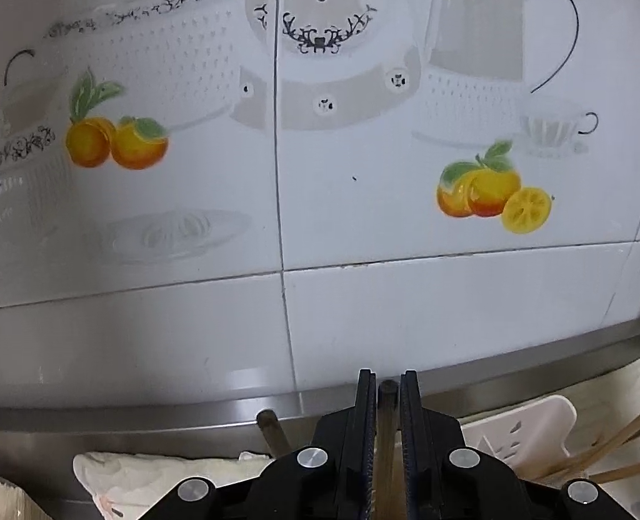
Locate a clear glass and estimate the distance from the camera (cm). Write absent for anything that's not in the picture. absent
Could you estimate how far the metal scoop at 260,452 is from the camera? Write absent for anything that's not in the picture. absent
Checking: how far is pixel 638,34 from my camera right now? 18.5 cm
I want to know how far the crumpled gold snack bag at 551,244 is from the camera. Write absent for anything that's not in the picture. absent
